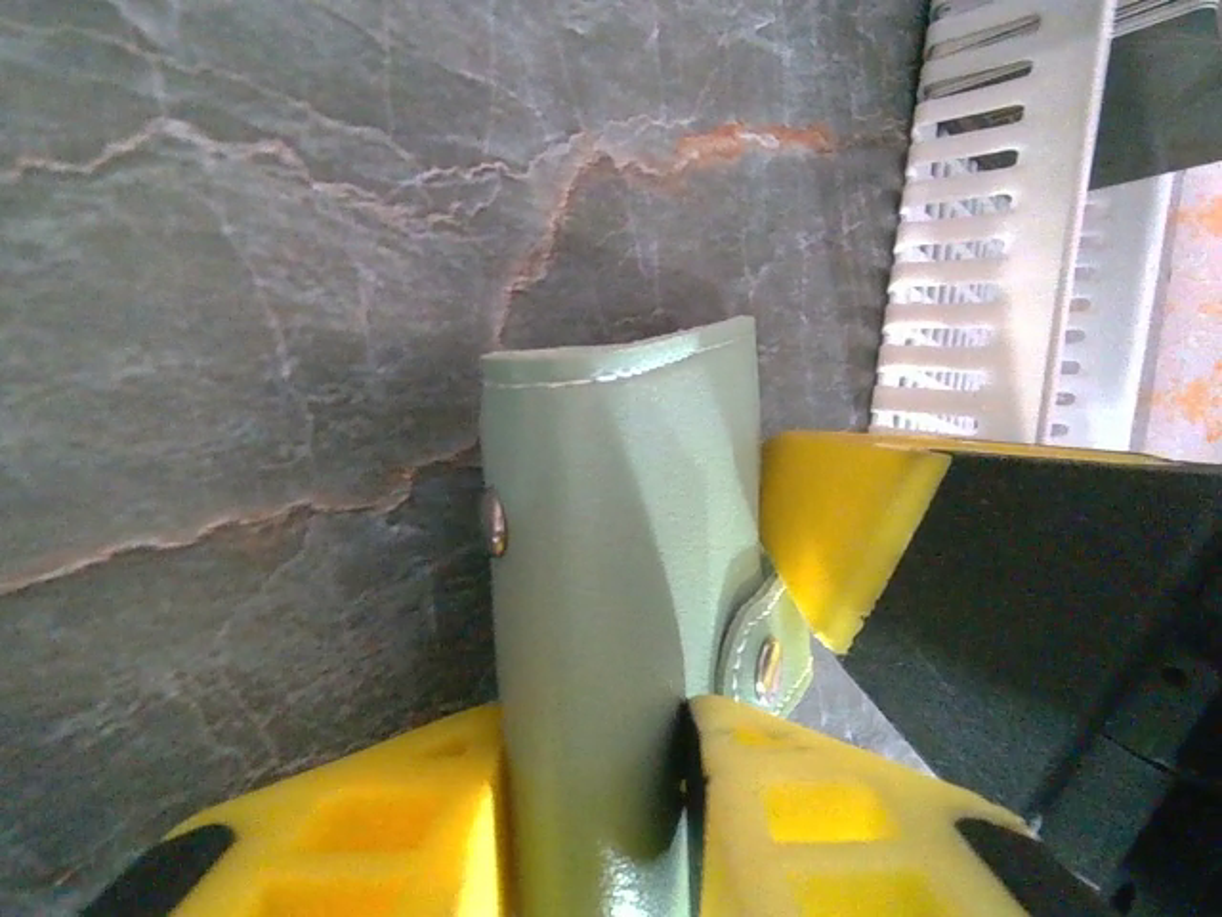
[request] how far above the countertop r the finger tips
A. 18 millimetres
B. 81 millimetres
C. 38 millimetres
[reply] A.
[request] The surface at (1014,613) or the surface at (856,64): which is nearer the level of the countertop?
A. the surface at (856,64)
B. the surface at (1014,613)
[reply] A.
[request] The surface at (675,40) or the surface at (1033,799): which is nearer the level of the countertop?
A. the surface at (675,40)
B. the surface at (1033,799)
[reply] A.
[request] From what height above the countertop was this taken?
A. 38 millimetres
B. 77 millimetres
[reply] B.
